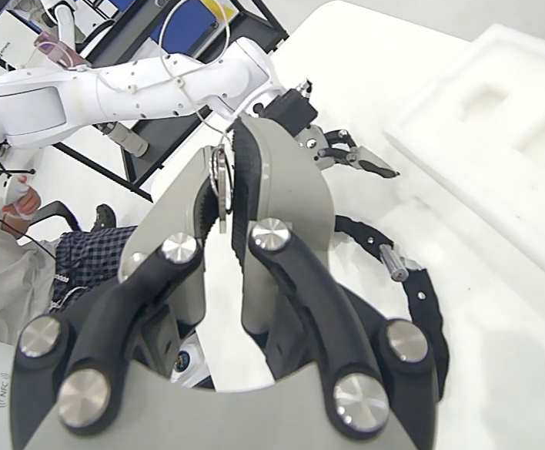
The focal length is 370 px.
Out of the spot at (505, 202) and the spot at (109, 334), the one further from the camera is the spot at (505, 202).
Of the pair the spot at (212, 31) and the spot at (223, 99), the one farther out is the spot at (212, 31).
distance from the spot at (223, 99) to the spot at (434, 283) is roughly 0.338 m
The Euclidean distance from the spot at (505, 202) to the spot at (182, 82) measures 0.398 m.
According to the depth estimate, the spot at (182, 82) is 0.453 m from the camera.
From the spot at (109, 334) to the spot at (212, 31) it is 2.408 m.
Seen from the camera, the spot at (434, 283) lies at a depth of 0.441 m.
